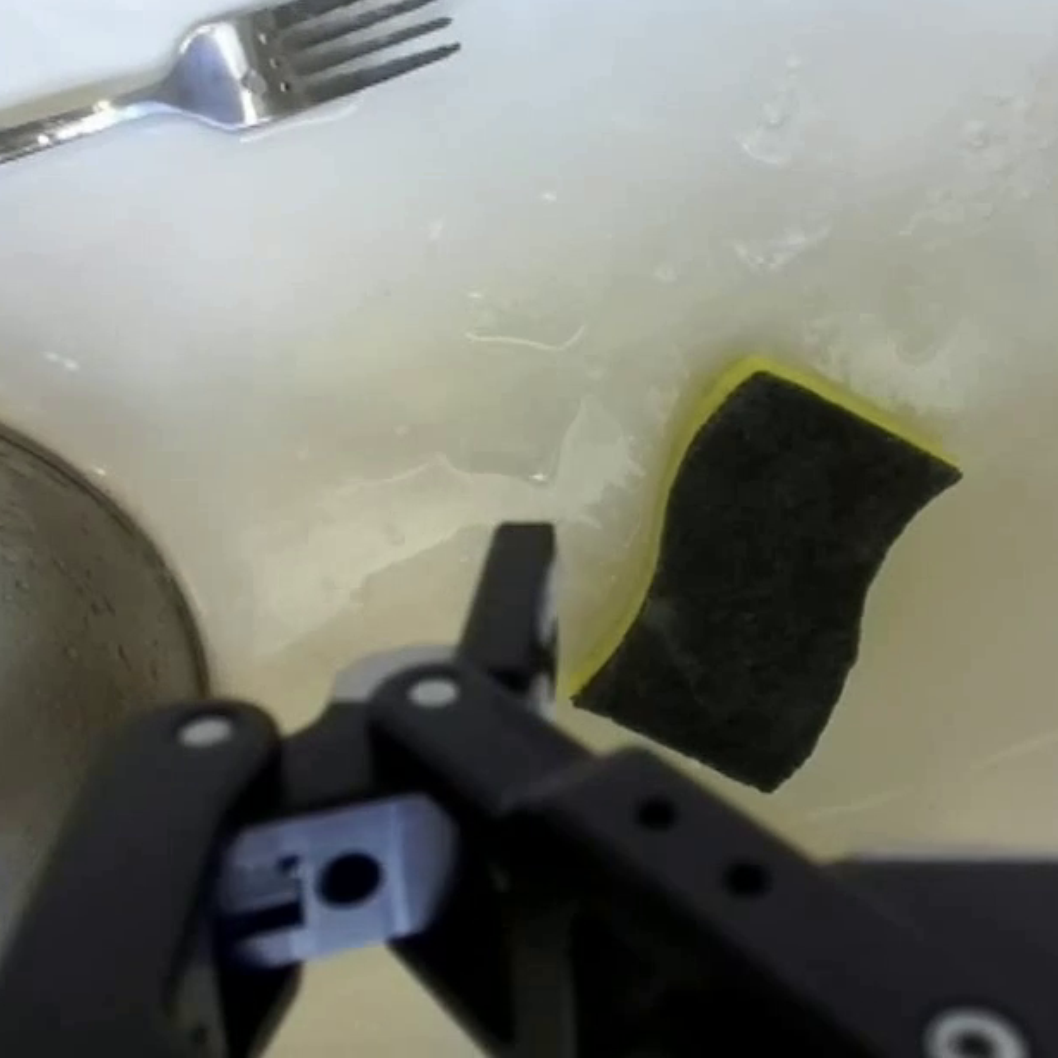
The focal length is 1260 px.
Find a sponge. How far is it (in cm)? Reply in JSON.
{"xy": [803, 483], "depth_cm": 35.9}
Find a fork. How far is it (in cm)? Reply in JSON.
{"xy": [261, 69], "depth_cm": 32.3}
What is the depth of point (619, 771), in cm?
9.7
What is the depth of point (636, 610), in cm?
36.9
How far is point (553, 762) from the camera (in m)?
0.102
